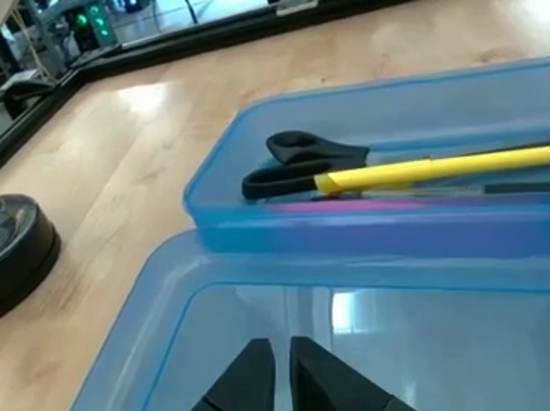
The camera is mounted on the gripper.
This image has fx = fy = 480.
Operator: Tell me whether the yellow pencil at pixel 450,163 is above or below the gripper axis in the wrist view, and how far. In cm, please.
Robot: up 1.9 centimetres
Operator: The yellow pencil at pixel 450,163 is on the left or the right of the end effector?
Robot: right
Operator: Robot, how far forward along the gripper's pointing direction is the yellow pencil at pixel 450,163 from your fingertips (cm)?
Robot: 18.3 centimetres
